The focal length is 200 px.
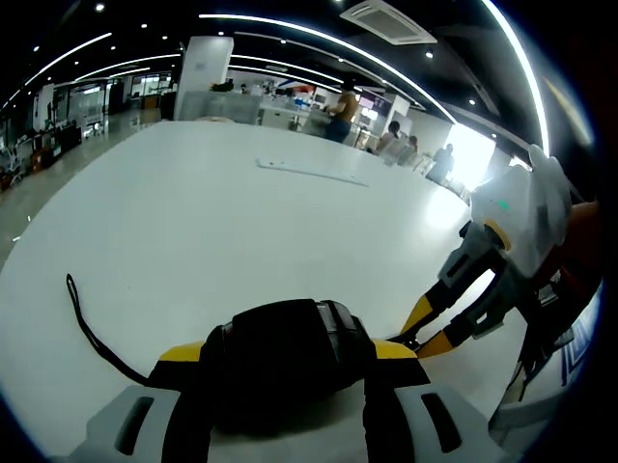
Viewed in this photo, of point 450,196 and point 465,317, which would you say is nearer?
point 465,317

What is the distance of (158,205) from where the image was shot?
230 millimetres

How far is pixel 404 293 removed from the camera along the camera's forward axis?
22.7cm

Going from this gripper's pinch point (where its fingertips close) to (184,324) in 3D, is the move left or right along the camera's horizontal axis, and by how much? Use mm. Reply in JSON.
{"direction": "left", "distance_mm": 92}

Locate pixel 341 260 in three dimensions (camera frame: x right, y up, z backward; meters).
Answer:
(0.053, -0.020, -0.243)

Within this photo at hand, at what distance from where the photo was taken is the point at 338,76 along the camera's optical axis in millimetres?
4487

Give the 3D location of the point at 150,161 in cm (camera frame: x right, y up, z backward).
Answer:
(-31.3, 17.5, -32.5)

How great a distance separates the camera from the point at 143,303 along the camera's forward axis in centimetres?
13.2

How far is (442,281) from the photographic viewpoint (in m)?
0.159

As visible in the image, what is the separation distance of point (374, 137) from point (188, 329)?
453.4 cm

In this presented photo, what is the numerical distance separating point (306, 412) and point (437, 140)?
653.8 cm

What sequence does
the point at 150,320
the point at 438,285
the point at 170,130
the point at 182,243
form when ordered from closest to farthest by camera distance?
the point at 150,320 → the point at 438,285 → the point at 182,243 → the point at 170,130

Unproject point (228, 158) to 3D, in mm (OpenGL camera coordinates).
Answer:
(-154, 190, -409)

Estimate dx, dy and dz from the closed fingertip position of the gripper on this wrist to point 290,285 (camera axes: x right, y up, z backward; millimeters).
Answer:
(-11, 18, -79)

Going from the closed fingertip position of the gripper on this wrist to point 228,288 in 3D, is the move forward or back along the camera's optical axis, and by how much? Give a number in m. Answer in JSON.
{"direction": "forward", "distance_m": 0.057}

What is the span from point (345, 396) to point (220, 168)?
1.320 ft

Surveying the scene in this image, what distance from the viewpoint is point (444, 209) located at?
0.658 m

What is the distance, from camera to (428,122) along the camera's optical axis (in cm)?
443.6

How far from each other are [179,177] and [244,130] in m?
0.497

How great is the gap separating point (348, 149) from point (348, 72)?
5.928 metres

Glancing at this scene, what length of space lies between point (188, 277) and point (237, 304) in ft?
0.174

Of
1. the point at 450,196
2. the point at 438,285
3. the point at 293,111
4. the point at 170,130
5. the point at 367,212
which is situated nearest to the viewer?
the point at 438,285

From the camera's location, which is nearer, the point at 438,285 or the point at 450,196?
the point at 438,285

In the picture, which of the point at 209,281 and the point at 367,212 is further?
the point at 367,212

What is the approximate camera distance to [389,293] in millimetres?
221

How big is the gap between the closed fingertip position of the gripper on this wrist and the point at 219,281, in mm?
99

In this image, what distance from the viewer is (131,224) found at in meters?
0.191
